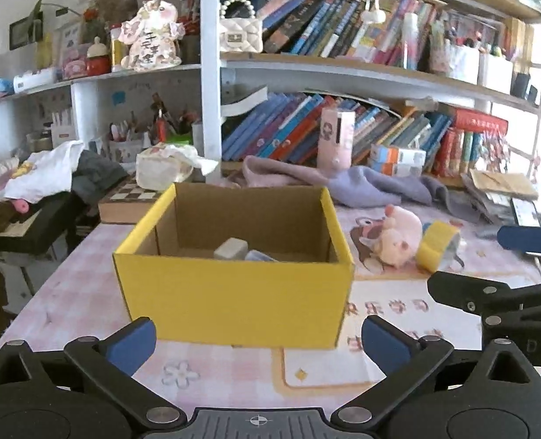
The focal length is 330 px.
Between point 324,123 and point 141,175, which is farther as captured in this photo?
point 324,123

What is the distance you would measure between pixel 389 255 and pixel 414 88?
66.6cm

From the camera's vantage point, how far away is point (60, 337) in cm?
33.0

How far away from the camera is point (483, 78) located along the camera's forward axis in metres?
0.668

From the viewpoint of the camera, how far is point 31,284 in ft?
3.423

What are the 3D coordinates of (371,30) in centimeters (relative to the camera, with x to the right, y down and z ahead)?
(26.1, -49.1, 71.4)

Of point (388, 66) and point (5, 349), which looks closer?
point (5, 349)

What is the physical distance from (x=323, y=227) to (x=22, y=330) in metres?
0.452

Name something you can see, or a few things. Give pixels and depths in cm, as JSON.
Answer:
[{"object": "table", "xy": [83, 288], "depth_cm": 42.2}, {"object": "yellow tape roll", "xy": [436, 240], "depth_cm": 46.2}, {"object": "box", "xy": [233, 301], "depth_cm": 32.0}, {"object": "pink plush pig", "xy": [401, 235], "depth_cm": 49.0}]

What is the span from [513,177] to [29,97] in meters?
1.614

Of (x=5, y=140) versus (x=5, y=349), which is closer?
(x=5, y=349)

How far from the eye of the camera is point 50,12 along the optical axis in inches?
32.12

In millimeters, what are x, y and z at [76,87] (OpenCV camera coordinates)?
(-541, -382, 752)

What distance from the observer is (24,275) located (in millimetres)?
1017

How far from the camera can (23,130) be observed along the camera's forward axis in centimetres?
95.1

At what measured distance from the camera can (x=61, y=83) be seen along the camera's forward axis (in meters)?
0.739

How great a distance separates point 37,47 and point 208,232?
1.033 m

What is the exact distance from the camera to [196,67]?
0.721m
